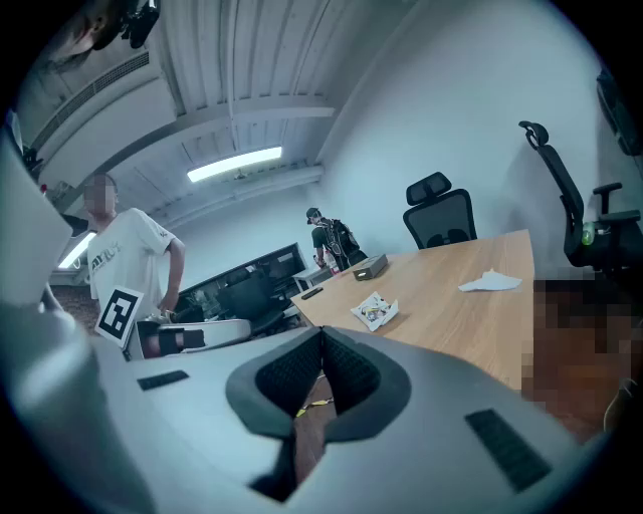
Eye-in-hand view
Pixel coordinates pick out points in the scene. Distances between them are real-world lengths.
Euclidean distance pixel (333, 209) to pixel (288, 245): 1.2 m
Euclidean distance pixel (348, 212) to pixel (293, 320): 2.4 m
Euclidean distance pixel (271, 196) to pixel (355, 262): 2.3 m
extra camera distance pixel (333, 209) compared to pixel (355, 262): 1.3 m
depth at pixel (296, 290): 3.1 m
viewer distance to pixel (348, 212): 2.6 m
